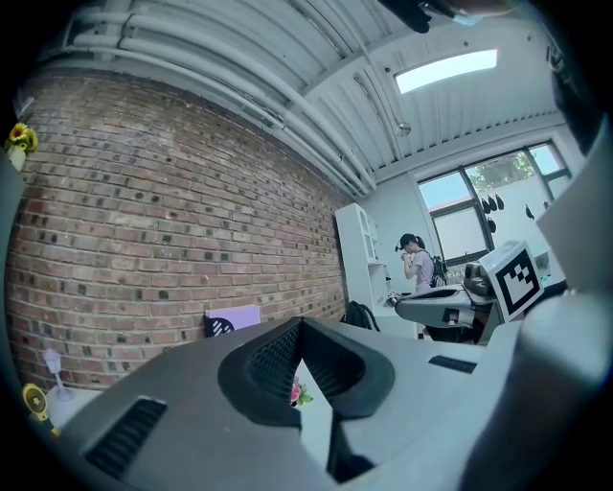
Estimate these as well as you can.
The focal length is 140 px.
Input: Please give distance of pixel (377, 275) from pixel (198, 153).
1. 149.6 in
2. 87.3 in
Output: 2
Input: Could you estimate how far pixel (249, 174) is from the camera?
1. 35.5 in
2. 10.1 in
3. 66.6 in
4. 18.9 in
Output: 1
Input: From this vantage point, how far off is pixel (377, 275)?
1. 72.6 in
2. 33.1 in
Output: 1
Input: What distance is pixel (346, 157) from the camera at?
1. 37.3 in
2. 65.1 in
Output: 2
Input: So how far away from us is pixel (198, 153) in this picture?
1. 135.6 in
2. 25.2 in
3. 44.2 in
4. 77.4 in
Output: 2
